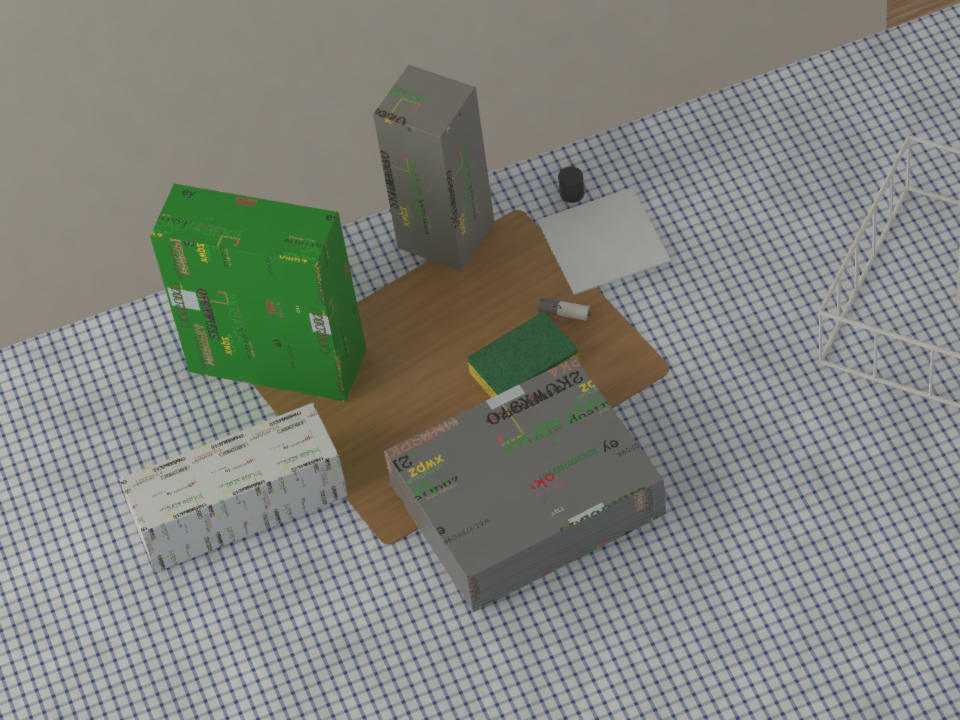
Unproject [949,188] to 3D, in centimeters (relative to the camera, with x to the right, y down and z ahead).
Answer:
(46.3, -16.9, 292.1)

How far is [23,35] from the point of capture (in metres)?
3.093

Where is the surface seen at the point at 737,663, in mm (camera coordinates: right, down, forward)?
(228, 269, 2620)

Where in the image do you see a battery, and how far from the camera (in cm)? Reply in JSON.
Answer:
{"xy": [564, 309], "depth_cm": 285.5}

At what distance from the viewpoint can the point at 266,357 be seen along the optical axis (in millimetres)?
2807

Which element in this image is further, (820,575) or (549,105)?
(549,105)

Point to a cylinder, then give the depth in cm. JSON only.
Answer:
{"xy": [571, 184], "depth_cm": 293.2}

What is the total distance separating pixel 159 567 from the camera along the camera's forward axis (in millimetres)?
2728

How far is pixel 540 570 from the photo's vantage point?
105.48 inches

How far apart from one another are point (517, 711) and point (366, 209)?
1.031m

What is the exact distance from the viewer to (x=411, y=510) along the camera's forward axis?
272.7cm

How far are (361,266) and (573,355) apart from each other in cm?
25.4

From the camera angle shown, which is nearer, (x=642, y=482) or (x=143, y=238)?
(x=642, y=482)

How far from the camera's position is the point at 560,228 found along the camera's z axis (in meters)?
2.930

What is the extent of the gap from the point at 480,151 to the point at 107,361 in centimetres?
41.8

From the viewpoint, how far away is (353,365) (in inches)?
111.40

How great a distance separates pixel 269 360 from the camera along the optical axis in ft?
9.217

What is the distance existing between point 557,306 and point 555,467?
0.734 ft
